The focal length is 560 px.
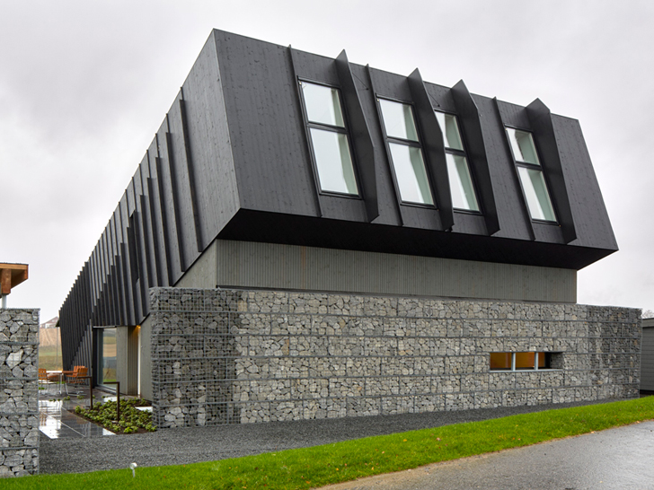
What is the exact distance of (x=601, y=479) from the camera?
7.24 meters

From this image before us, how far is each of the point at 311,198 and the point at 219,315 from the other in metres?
3.59

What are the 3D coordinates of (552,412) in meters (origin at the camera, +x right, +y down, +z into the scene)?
(4.83, 3.58, 12.02)

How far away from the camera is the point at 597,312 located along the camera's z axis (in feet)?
58.5

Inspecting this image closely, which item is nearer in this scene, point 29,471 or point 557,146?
point 29,471

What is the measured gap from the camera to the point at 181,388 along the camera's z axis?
39.2ft

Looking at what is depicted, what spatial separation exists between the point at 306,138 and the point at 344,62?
2617 millimetres

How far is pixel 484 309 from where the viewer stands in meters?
15.7

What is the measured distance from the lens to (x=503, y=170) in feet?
56.5

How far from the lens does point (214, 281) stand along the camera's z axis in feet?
44.5

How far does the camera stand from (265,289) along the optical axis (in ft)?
45.7

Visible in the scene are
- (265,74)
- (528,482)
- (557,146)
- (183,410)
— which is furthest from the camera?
(557,146)

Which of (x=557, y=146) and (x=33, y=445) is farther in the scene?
(x=557, y=146)

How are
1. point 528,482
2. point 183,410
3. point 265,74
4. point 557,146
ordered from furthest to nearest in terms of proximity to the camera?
point 557,146
point 265,74
point 183,410
point 528,482

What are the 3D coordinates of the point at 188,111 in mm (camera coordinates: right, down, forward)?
(-4152, -3990, 16594)

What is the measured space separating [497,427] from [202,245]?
8.42m

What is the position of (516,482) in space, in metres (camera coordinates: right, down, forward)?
(2.42, 3.05, 7.20)

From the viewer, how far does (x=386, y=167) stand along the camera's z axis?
1501cm

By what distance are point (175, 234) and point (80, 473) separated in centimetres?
1036

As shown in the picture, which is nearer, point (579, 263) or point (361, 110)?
point (361, 110)

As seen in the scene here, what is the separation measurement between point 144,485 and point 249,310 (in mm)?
6201

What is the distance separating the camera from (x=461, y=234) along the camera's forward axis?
15.7 metres

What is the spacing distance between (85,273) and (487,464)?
3102 centimetres
